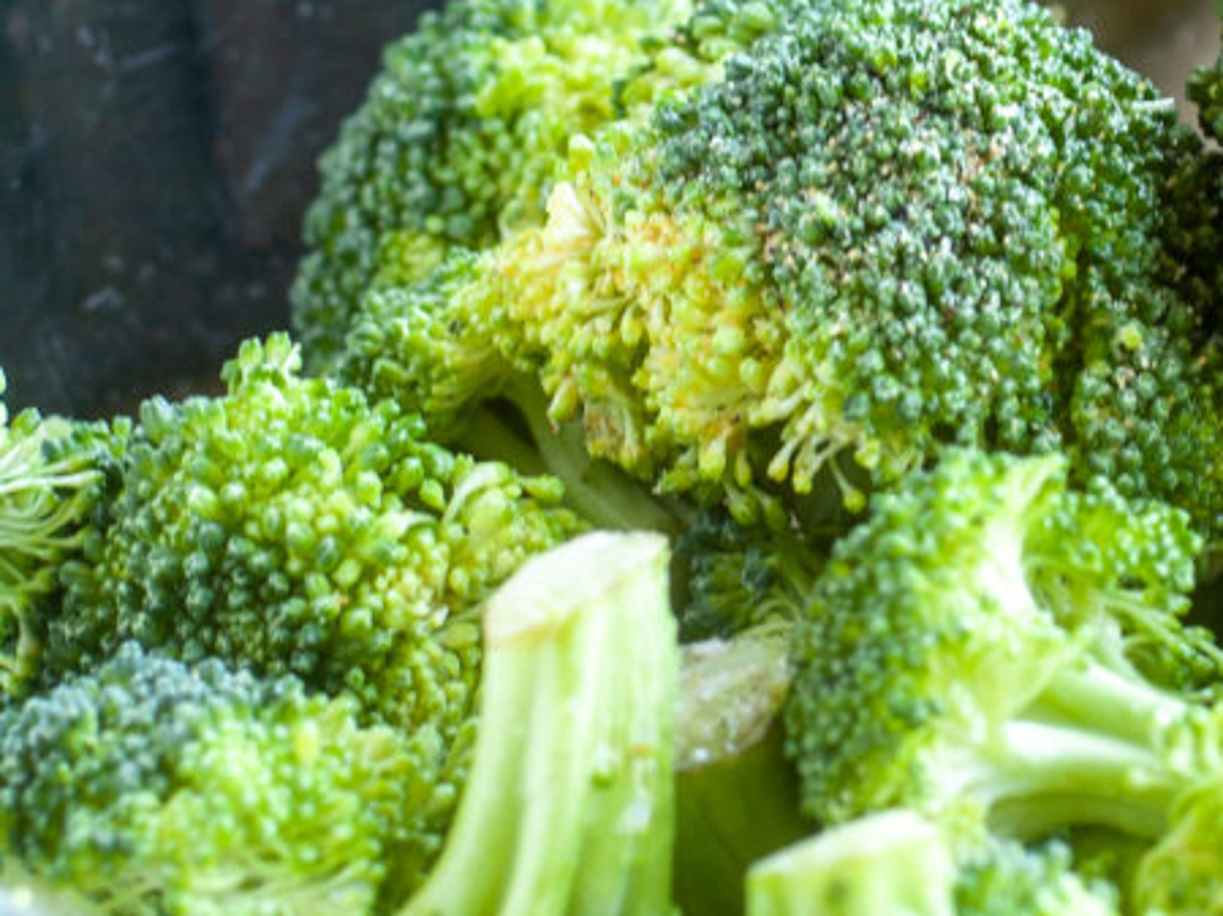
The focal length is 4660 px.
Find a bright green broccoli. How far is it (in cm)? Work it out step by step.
Pixel: (868, 270)
Edge pixels: (365, 303), (1218, 262)
Span in pixels = sqrt((1218 - 365)^2 + (303 - 262)^2) = 854 px
Actual span: about 7.0 cm
Depth = focal length * actual span / span in pixels = 4660 * 7.0 / 854 = 38.2 cm
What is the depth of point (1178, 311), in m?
0.388
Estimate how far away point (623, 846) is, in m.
0.341
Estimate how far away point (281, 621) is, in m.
0.369
